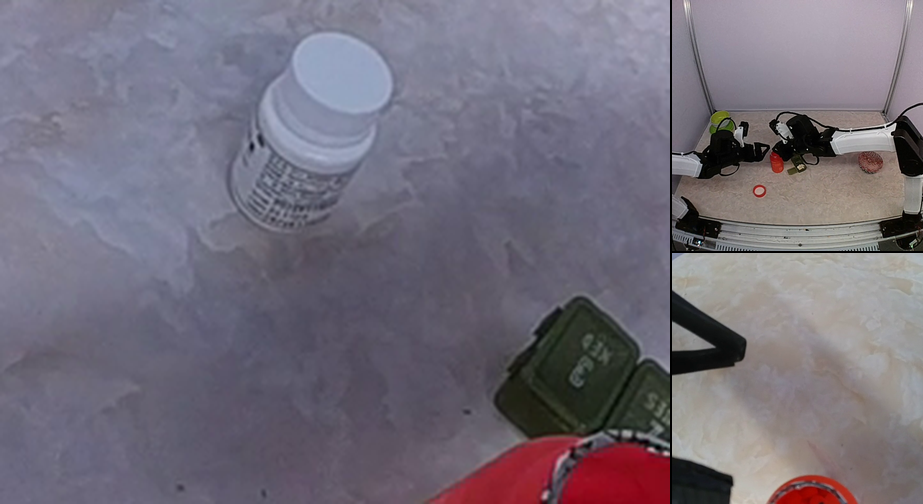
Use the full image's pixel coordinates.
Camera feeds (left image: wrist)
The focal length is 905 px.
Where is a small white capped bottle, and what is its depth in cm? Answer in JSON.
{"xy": [310, 131], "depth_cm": 24.0}
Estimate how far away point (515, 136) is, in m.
0.344
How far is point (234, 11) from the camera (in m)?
0.321
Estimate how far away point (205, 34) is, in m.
0.309
